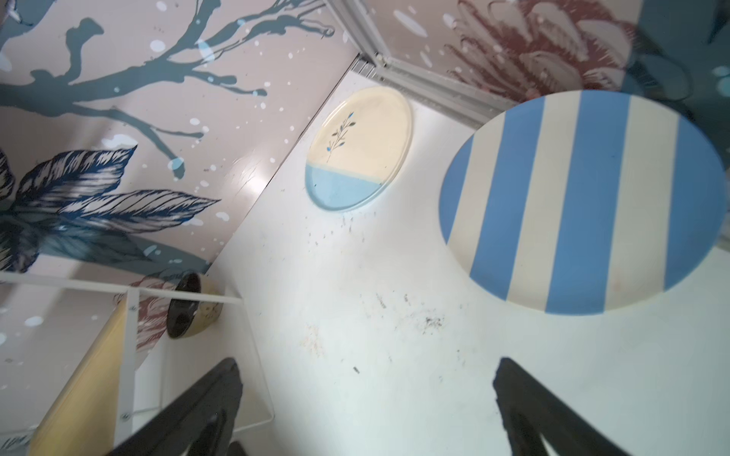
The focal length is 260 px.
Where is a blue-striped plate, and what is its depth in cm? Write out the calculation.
Pixel: (581, 205)
Endpoints: (574, 91), (589, 314)
Size in the image = √((589 - 574)² + (314 - 91)²) = 224 px
Actual size ≈ 19.9 cm
Depth = focal length × actual size / size in the image = 260 × 19.9 / 224 = 23.1 cm
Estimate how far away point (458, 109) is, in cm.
34.5
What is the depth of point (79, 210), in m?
0.472
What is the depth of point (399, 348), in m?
0.280
